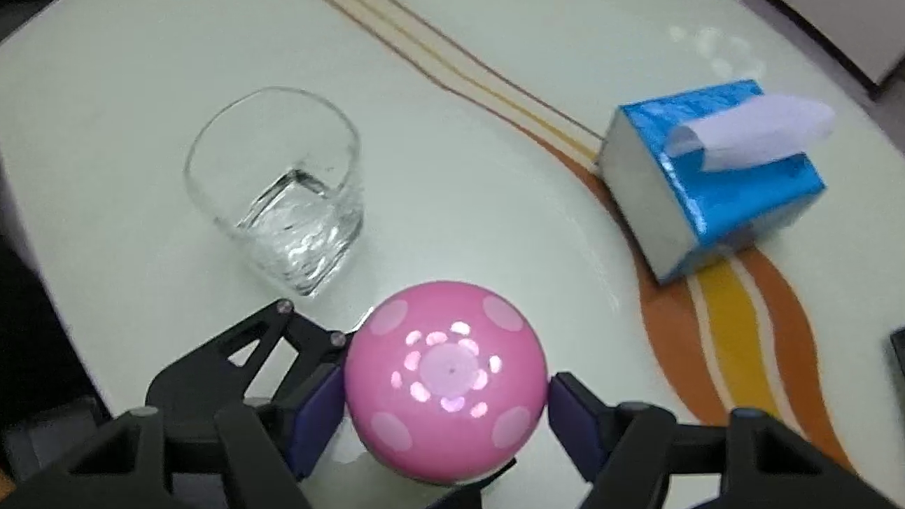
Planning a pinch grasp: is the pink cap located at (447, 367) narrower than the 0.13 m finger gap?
Yes.
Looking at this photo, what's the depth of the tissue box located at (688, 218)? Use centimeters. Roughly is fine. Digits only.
26
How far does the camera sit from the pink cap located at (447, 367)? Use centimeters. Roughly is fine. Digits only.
13
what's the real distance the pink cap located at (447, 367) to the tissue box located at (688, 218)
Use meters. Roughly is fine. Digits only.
0.19
